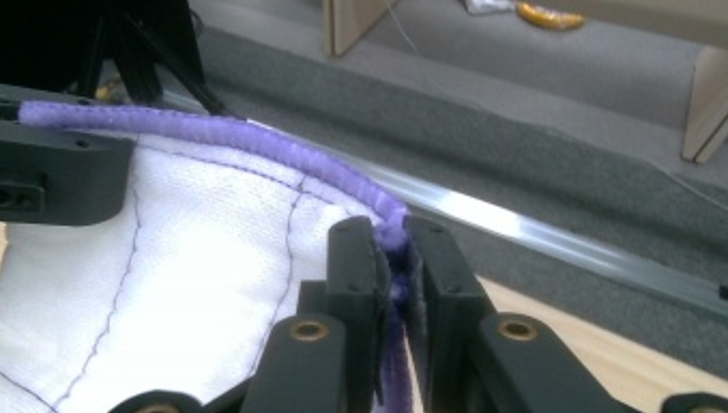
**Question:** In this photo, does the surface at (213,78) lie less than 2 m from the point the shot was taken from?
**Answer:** Yep

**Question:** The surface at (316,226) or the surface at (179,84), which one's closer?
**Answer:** The surface at (316,226)

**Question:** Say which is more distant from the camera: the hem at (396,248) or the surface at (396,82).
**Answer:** The surface at (396,82)

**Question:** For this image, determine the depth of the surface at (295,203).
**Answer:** About 0.103 m

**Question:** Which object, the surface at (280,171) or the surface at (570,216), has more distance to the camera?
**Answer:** The surface at (570,216)

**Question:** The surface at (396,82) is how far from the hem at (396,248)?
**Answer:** About 1.571 m

